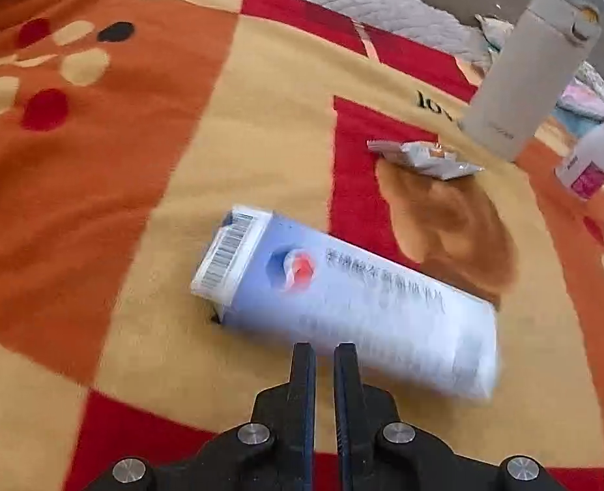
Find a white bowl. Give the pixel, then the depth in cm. not visible
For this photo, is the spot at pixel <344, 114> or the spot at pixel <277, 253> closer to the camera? the spot at pixel <277, 253>
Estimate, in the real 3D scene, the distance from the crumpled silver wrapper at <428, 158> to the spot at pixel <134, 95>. 18.5cm
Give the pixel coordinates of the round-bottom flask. not in this picture
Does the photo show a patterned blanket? yes
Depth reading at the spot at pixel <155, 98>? 21.3cm
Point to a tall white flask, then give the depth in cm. <532, 75>, 25.7cm
